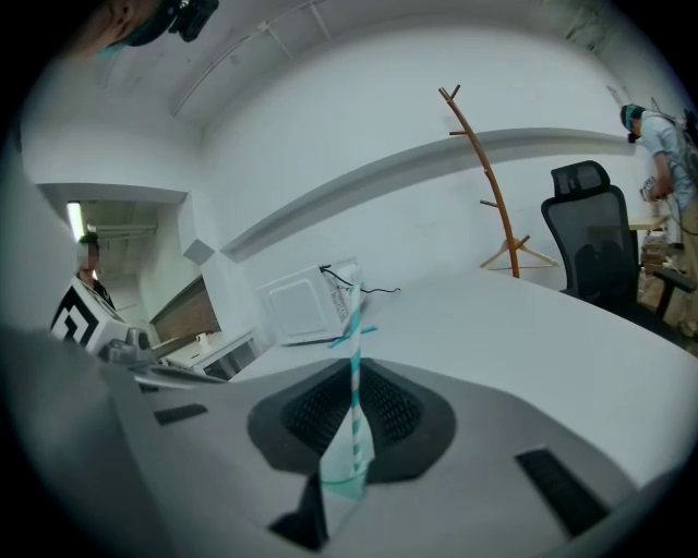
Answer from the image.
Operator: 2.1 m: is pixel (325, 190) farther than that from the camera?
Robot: No.
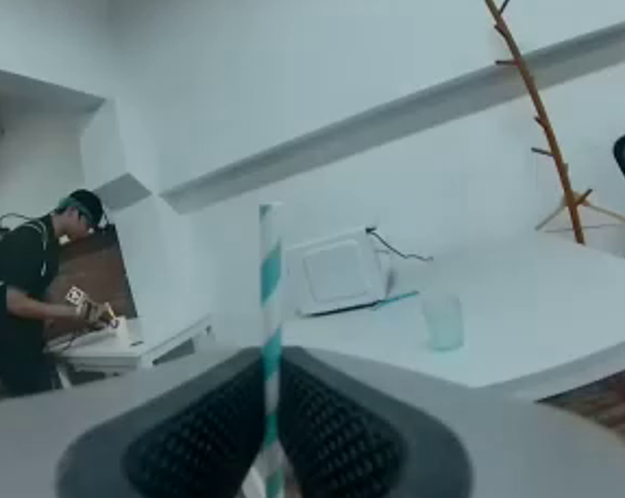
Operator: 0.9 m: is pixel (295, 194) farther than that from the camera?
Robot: Yes.
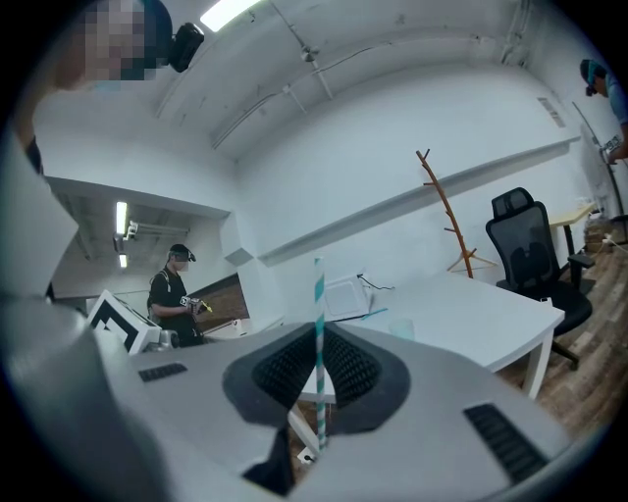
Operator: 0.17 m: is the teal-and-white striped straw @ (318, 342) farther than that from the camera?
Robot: No.
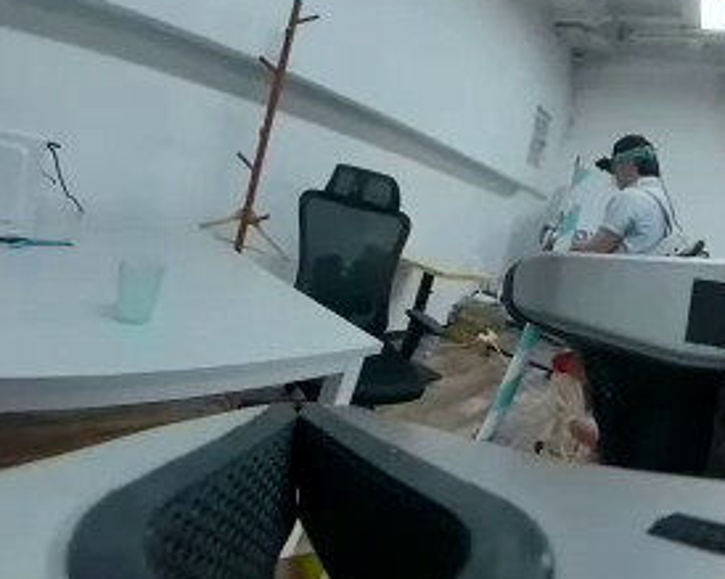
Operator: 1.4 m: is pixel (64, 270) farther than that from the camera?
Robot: No.
